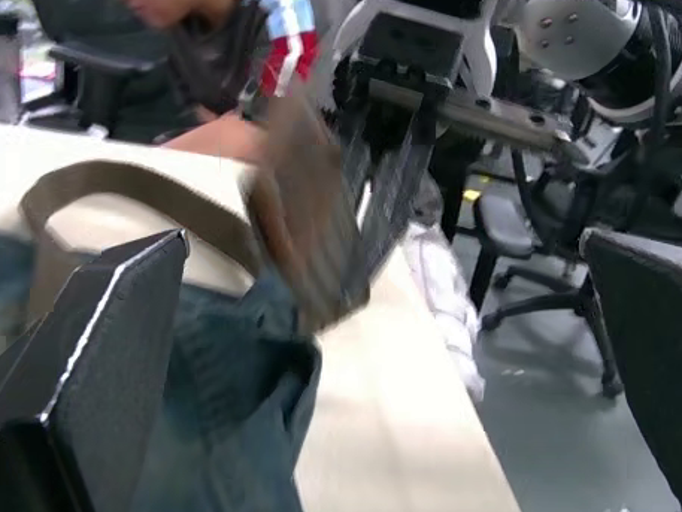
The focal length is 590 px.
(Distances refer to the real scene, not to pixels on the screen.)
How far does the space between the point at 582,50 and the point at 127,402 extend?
297 millimetres

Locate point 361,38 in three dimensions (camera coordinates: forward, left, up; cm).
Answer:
(22.3, -0.8, 8.4)

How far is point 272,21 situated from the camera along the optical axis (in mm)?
886

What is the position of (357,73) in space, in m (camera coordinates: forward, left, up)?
(0.209, -0.006, 0.066)

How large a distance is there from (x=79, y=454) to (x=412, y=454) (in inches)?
9.19

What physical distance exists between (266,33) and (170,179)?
522 mm

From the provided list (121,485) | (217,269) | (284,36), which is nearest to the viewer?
(121,485)

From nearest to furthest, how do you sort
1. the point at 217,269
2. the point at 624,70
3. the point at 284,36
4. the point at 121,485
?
the point at 121,485, the point at 624,70, the point at 217,269, the point at 284,36

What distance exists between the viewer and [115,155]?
55.0cm

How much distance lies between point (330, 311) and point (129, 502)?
0.363ft

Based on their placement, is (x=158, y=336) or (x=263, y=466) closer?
(x=158, y=336)

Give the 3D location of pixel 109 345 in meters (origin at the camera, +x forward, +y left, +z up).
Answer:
(0.071, 0.027, -0.010)

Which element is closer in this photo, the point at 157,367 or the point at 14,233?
the point at 157,367

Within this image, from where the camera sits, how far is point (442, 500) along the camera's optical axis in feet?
0.843

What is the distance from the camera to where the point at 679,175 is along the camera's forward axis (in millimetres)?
322

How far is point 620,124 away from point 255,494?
27.4cm

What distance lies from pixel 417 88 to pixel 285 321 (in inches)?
5.29

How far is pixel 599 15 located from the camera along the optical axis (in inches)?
11.18

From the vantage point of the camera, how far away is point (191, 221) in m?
0.445

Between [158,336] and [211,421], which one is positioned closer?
[158,336]

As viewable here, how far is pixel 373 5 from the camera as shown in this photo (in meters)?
0.216

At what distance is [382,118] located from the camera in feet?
0.698

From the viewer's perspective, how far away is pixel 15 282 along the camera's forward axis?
1.071ft
